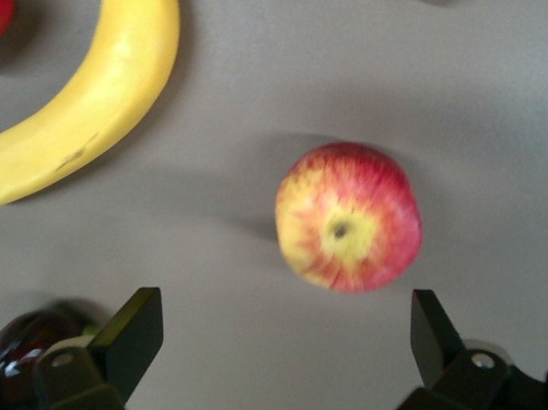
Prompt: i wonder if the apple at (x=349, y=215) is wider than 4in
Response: no

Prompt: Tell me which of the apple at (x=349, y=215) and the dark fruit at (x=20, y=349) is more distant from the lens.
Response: dark fruit

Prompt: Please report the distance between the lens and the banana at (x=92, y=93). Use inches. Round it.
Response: 8

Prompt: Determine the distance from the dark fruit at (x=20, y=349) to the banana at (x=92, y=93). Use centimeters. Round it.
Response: 15

